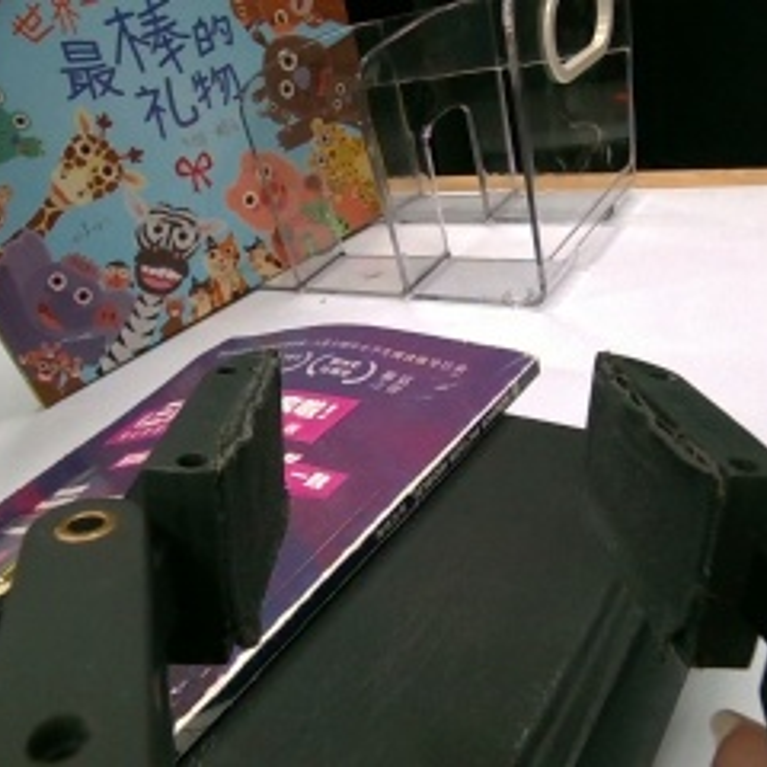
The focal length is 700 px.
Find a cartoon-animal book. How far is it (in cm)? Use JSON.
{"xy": [113, 215], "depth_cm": 37.8}
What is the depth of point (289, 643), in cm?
15.9
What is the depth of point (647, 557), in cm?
8.7
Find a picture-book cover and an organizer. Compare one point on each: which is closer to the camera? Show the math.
Picture-book cover: pixel (397, 394), depth: about 22.3 cm
Organizer: pixel (471, 87), depth: about 41.7 cm
Compare the depths: 22.3 < 41.7
Closer to the camera: picture-book cover
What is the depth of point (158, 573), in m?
0.070
